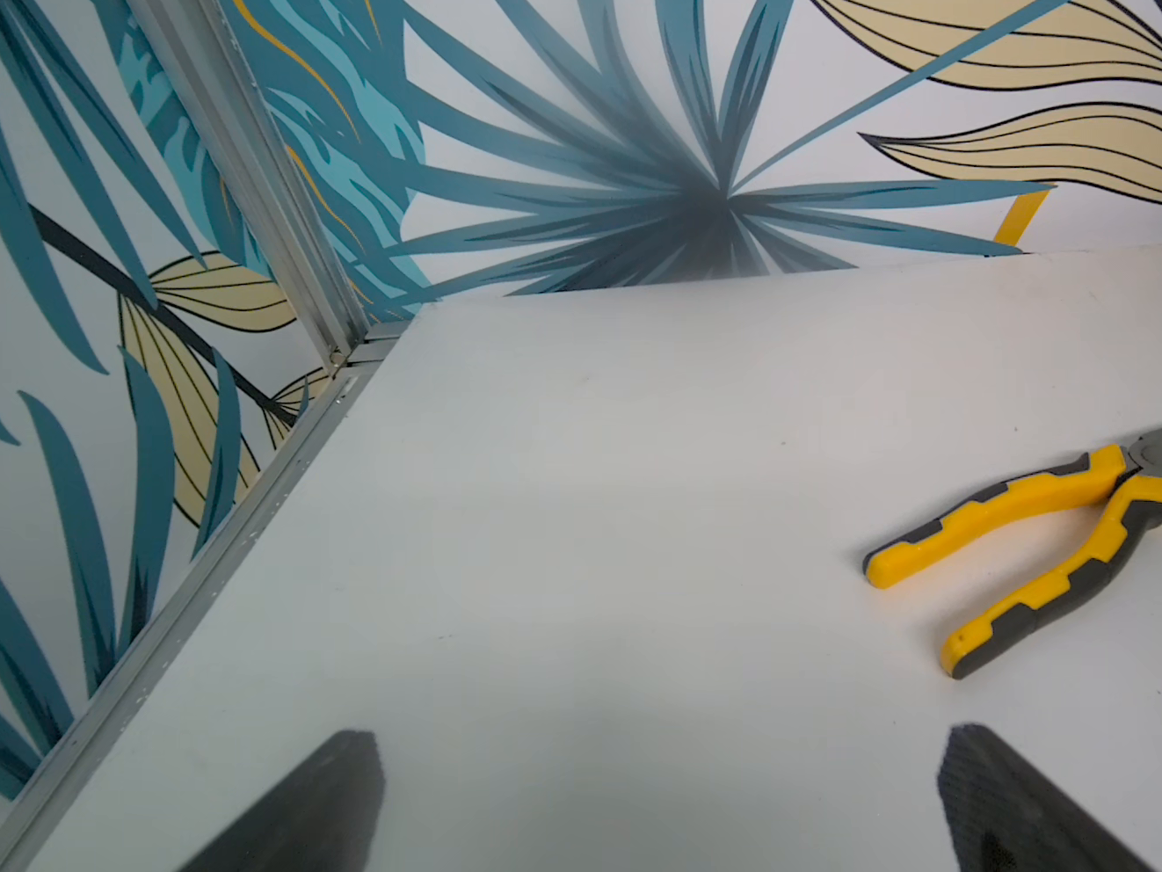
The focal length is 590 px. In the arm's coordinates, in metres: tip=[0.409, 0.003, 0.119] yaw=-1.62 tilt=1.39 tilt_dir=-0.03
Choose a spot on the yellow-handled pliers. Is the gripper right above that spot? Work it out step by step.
Yellow-handled pliers: pixel (1142, 475)
Where the gripper would land: below the picture
Gap right in the picture ≈ 0.189 m
Gap up in the picture ≈ 0.130 m
Picture right, in the arm's axes = (cos(yaw), sin(yaw)) = (cos(-1.62), sin(-1.62)) = (-0.049, -0.999)
Picture up, in the arm's axes = (-sin(yaw), cos(yaw)) = (0.999, -0.049)
Move = gap right · picture right + gap up · picture up = 0.189 · (-0.049, -0.999) + 0.130 · (0.999, -0.049) = (0.121, -0.195) m
New position = tip + move = (0.409, 0.003) + (0.121, -0.195) = (0.530, -0.192) m
Length of the move = √(0.121² + (-0.195)²) = 0.229 m
Lined up (within 0.02 m)? 0.229 ≥ 0.02, so no
